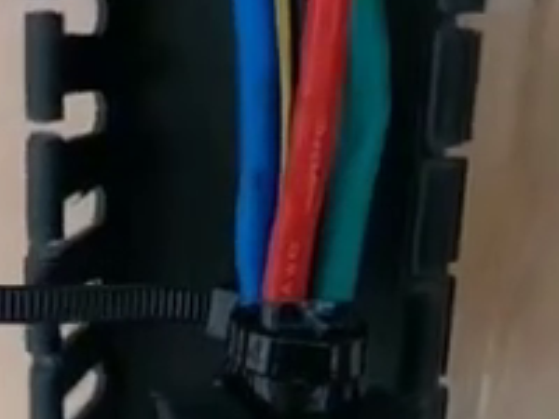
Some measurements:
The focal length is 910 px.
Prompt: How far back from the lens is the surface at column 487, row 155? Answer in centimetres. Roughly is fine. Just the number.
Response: 14

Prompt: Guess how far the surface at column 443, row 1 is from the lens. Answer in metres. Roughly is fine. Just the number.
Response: 0.13

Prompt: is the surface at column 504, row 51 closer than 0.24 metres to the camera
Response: Yep.

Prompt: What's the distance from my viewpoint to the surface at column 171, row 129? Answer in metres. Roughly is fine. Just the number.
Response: 0.14

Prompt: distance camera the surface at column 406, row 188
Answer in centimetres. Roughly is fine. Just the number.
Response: 14

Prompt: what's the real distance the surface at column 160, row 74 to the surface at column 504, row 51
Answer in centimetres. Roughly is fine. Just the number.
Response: 5

